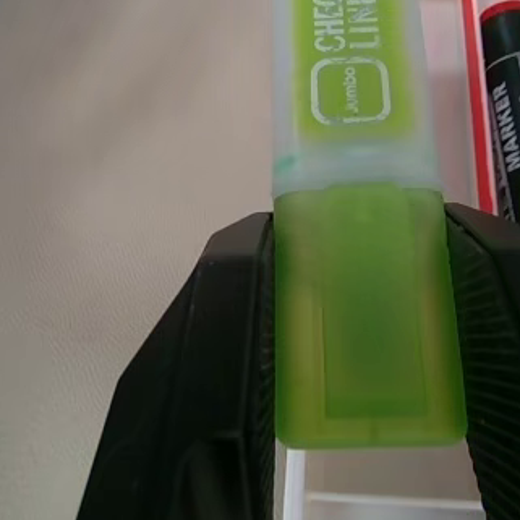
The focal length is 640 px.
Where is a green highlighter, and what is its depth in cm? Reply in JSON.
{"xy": [366, 340], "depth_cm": 8.2}
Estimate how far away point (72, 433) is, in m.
0.127
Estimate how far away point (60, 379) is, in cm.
13.2
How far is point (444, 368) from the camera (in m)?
0.081
